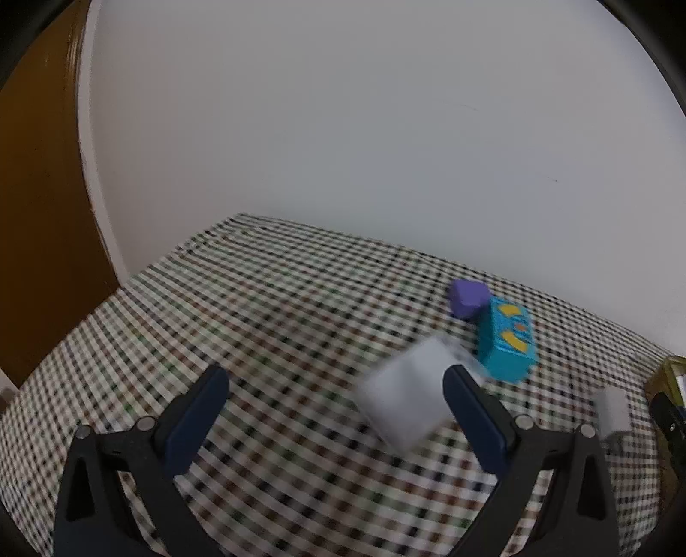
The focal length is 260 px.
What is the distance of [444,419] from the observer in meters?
0.145

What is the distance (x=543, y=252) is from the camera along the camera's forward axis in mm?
261

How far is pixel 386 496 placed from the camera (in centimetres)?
10.7

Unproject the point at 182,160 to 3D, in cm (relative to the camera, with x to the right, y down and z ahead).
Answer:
(-33.7, -28.6, 44.7)

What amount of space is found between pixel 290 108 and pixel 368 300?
0.975 feet

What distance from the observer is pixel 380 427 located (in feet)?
0.458

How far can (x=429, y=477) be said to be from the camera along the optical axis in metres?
0.115

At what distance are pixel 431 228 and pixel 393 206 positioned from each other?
59mm

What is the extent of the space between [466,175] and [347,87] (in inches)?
7.39

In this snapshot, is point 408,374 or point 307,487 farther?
point 408,374

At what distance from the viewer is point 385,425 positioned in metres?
0.137

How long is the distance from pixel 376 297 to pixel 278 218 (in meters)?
0.227

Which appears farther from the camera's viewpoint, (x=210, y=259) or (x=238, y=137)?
(x=238, y=137)

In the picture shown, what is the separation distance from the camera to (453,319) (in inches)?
8.75

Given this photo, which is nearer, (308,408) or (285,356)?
(308,408)

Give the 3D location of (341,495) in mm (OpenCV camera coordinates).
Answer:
(2, 108, 108)

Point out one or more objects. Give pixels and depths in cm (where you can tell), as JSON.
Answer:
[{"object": "blurred clear plastic case", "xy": [402, 399]}, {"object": "purple block", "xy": [467, 298], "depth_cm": 22.3}]

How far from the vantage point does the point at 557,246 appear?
0.247 metres
